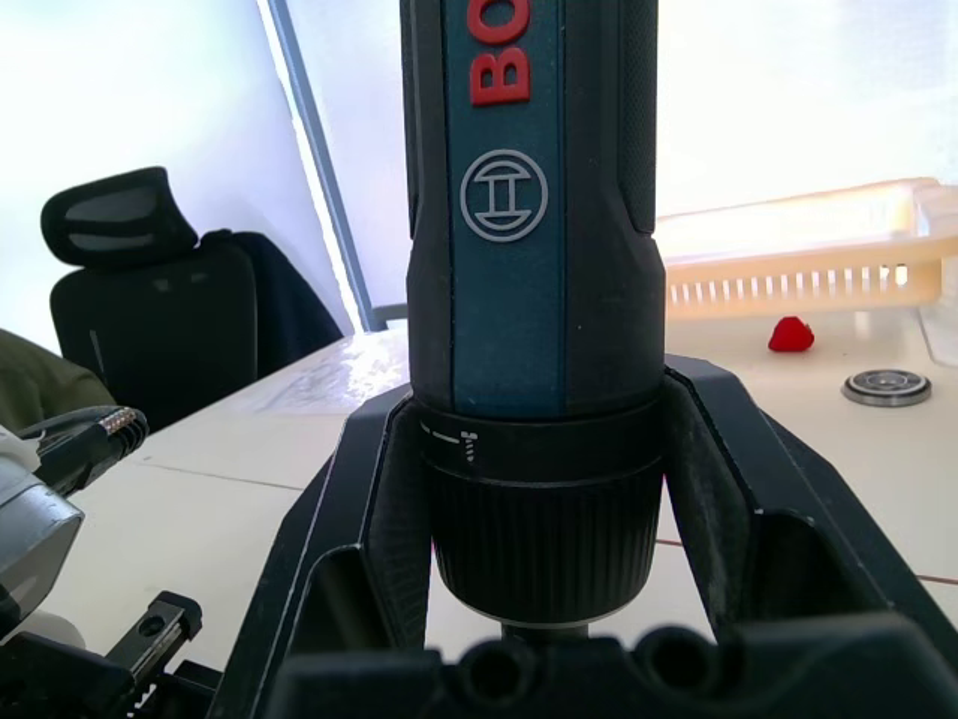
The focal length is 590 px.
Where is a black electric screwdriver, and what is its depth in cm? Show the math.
Location: (536, 283)
Opposite edges: (409, 321), (664, 315)
Span in the image = √((664 − 409)² + (321 − 315)²) = 255 px
Actual span ≈ 3.5 cm
Distance = focal length × actual span / span in the image = 590 × 3.5 / 255 = 8.1 cm
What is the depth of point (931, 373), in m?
0.38
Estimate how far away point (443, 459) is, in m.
0.08
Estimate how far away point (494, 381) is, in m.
0.08
